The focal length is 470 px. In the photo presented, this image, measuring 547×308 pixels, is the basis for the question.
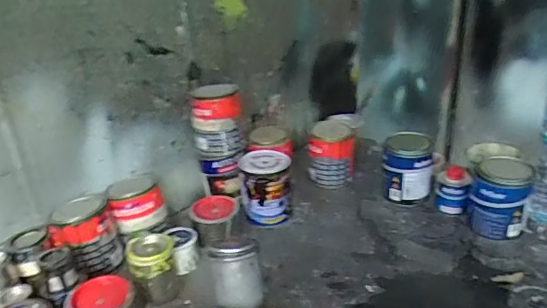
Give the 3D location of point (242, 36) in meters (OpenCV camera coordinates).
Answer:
(-0.075, -0.280, 1.128)

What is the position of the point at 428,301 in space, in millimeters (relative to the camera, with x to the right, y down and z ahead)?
(260, 247, 770)

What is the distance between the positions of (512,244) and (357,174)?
388 mm

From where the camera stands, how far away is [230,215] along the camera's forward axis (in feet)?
2.998

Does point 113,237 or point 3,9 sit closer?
point 3,9

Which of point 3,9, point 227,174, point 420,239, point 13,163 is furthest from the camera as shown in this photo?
point 227,174

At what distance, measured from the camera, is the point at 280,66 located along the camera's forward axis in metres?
1.235

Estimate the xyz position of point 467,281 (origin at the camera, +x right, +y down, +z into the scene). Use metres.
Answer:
(0.341, 0.224, 0.808)

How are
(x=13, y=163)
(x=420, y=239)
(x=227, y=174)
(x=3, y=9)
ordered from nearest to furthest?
1. (x=3, y=9)
2. (x=13, y=163)
3. (x=420, y=239)
4. (x=227, y=174)

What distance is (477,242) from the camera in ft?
2.950

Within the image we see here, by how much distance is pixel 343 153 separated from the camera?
3.568 feet

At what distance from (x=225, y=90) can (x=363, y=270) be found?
19.58 inches

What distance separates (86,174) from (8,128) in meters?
0.177

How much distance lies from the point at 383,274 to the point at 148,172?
540 mm

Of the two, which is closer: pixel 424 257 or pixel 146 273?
pixel 146 273

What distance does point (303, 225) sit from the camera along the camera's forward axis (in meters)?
0.991

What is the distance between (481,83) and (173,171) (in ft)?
4.402

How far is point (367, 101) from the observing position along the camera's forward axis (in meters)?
1.272

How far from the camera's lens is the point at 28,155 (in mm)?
841

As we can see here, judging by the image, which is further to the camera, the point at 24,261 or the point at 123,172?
the point at 123,172

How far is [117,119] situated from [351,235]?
53.6 cm

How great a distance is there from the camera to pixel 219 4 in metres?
1.045

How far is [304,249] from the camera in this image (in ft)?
3.016
